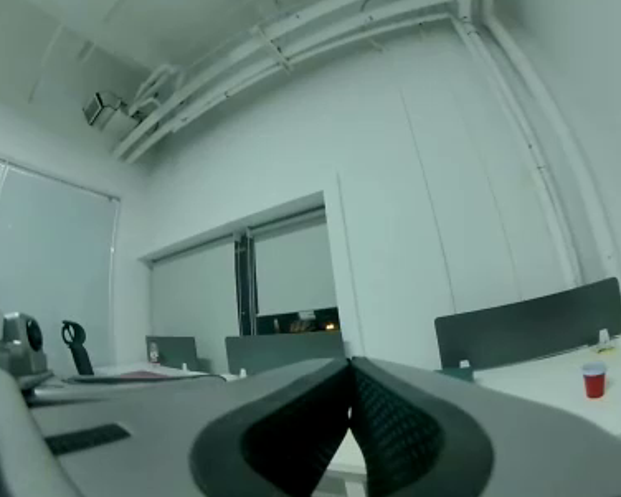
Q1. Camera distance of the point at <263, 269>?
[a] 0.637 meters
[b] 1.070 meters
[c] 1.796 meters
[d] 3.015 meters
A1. c

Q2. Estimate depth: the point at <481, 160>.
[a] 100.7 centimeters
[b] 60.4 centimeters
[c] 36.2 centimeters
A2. a

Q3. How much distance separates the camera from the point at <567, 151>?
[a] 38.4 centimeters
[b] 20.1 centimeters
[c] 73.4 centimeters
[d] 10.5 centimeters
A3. c

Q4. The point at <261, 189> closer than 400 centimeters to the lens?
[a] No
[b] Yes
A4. b

